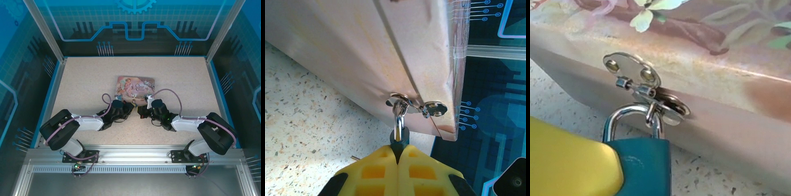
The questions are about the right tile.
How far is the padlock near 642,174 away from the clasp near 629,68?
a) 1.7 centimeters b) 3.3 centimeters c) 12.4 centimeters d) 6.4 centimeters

b

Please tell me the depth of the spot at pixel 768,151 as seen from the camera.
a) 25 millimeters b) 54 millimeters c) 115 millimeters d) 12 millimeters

c

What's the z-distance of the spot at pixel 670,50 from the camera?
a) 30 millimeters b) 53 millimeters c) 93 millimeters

c

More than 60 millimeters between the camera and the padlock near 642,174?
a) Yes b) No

a

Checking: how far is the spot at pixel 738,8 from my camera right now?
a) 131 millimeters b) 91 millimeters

b

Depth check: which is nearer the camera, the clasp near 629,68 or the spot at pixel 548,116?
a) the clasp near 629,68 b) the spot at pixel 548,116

a

